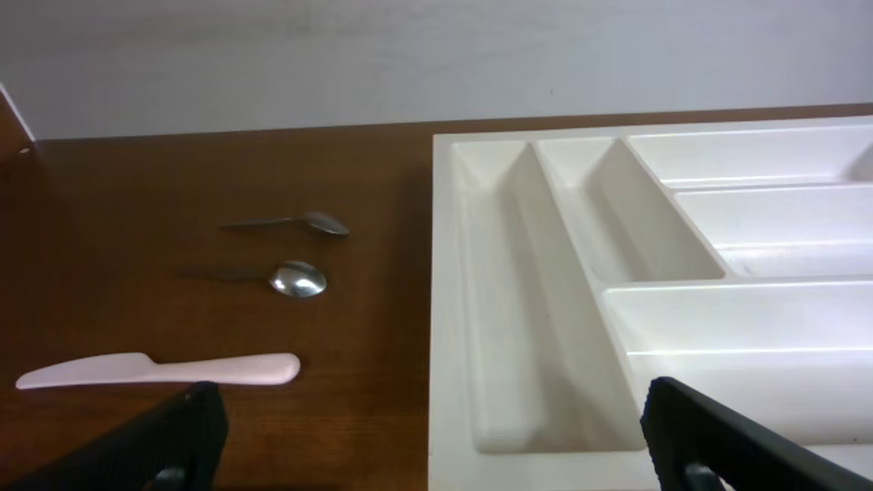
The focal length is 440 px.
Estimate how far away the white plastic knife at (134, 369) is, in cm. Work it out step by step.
Actual span ≈ 17.3 cm
Opposite edges: (31, 371), (299, 366)
Span in the image = √((299 − 31)² + (371 − 366)²) = 268 px
Depth = focal length × actual span / span in the image = 440 × 17.3 / 268 = 28.4 cm
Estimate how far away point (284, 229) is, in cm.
39.8
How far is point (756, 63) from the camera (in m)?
0.532
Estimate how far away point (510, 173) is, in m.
0.417
